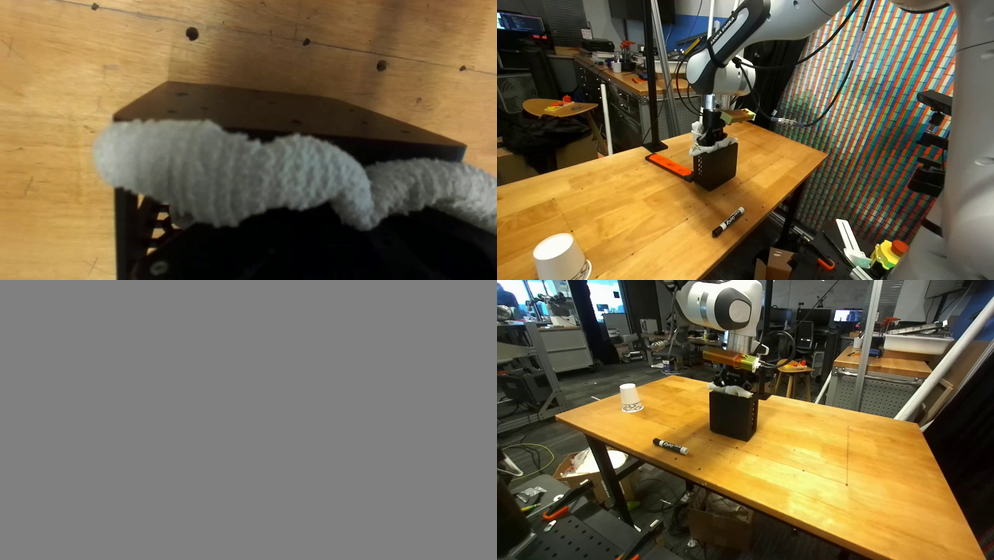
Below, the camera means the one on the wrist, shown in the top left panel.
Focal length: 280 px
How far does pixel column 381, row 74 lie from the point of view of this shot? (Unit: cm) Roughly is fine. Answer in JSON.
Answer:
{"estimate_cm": 24}
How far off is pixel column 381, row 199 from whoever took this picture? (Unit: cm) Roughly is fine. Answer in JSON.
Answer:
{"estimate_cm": 10}
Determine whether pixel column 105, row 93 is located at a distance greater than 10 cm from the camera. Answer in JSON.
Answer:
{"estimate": true}
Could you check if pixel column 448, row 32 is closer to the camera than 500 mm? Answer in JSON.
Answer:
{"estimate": true}
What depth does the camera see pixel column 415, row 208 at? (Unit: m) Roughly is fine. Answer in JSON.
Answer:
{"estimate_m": 0.10}
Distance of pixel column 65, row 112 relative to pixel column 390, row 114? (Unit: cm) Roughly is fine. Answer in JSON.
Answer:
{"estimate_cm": 27}
